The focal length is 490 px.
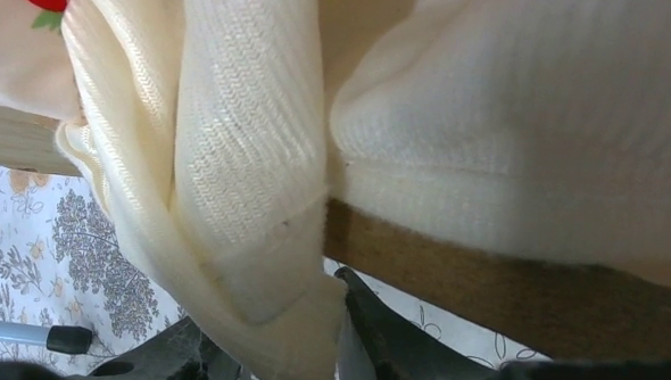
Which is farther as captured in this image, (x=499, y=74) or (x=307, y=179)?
(x=307, y=179)

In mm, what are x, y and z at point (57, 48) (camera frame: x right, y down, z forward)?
(-46, -23, 79)

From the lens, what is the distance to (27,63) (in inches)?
3.01

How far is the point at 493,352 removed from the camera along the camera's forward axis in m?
0.18

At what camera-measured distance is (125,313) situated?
11.98 inches

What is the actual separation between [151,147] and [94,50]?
1.8cm

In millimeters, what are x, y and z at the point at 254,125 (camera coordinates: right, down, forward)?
(-9, -7, 56)

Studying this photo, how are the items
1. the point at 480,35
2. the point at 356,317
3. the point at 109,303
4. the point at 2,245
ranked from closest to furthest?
the point at 480,35 → the point at 356,317 → the point at 109,303 → the point at 2,245

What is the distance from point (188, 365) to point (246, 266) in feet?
0.07

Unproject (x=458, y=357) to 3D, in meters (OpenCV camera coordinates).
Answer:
(0.020, 0.027, 0.079)

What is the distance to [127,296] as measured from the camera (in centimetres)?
30.4

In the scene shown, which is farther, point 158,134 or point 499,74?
point 158,134

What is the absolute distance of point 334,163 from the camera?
6.3 centimetres

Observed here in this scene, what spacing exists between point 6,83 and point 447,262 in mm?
74

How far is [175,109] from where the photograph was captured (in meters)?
0.07

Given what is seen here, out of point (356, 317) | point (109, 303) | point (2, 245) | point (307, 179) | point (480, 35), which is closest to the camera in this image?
point (480, 35)

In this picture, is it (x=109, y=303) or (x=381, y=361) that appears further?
(x=109, y=303)

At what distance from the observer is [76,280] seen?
13.40 inches

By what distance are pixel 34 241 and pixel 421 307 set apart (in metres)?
0.34

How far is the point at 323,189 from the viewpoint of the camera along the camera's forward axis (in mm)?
64

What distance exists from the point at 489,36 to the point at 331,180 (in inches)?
1.25

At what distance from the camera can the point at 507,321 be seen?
5.8 cm

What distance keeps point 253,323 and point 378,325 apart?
33 mm
